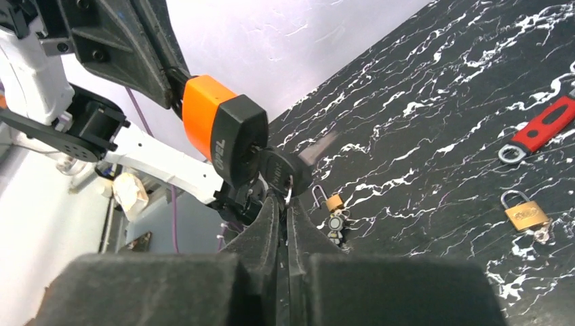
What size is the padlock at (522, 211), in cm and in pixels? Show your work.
Real size: about 5.9 cm
Endpoints: (505, 191), (534, 225)
Size in pixels = sqrt((534 - 505)^2 + (225 - 191)^2) = 45 px
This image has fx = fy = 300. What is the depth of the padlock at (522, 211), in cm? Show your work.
Distance = focal length * real size / size in pixels = 300 * 5.9 / 45 = 39.3 cm
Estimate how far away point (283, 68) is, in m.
0.785
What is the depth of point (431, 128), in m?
0.542
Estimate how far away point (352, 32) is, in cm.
76.2
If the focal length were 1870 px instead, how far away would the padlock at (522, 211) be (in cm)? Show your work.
Distance = focal length * real size / size in pixels = 1870 * 5.9 / 45 = 245.2 cm
